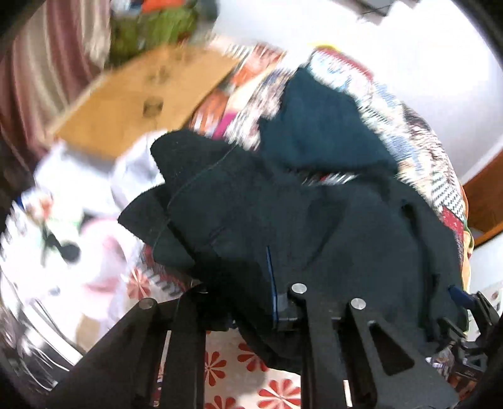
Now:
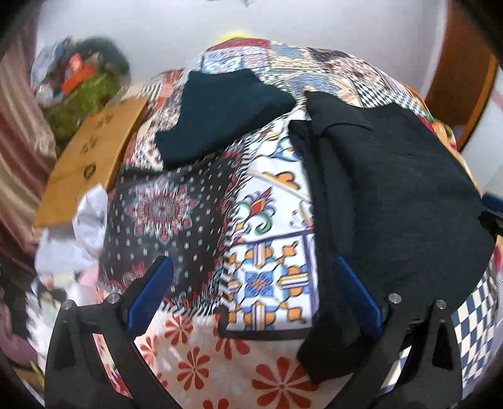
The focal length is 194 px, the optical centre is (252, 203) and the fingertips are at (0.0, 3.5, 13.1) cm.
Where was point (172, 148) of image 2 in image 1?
[276, 146]
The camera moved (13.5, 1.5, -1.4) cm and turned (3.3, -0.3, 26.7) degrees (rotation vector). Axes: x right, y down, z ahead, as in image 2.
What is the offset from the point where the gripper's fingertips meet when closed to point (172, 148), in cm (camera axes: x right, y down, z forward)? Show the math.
In image 1: (276, 146)
Lens distortion: too large to triangulate
Estimated depth ≈ 30.5 cm
Right of the camera ≈ -13.7 cm
Down from the camera ≈ -9.4 cm
Offset = (right, down, depth) - fingertips = (-13.7, -9.4, 30.5) - (0.0, 3.5, 13.1) = (-13.7, -12.9, 17.4) cm
Is that point where the fingertips would close? no
